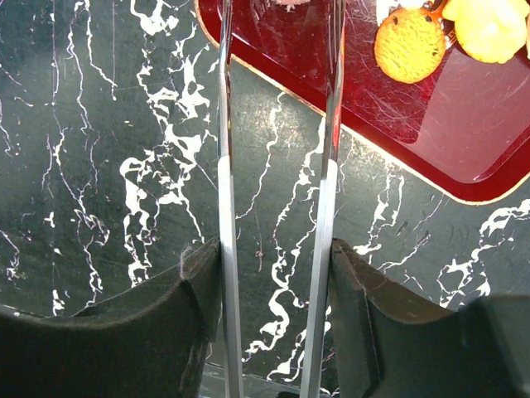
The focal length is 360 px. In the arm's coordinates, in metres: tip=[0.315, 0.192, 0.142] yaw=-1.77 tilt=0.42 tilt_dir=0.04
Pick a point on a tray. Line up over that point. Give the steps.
Tray: at (470, 126)
Spot straight below the gripper: (299, 148)
Error right in the picture: about 0.117 m
Error up in the picture: about 0.021 m
Picture right, in the arm's axes = (cos(yaw), sin(yaw)) = (cos(-1.77), sin(-1.77)) = (-0.198, -0.980)
Picture up, in the arm's axes = (-sin(yaw), cos(yaw)) = (0.980, -0.198)
Move = error right * picture right + error up * picture up = 0.117 * (-0.198, -0.980) + 0.021 * (0.980, -0.198) = (-0.003, -0.119) m
New position = tip + move = (0.315, 0.192) + (-0.003, -0.119) = (0.312, 0.073) m
Distance to move = sqrt((-0.003)^2 + (-0.119)^2) = 0.119 m
Lined up already (within 0.02 m)? 0.119 >= 0.02, so no
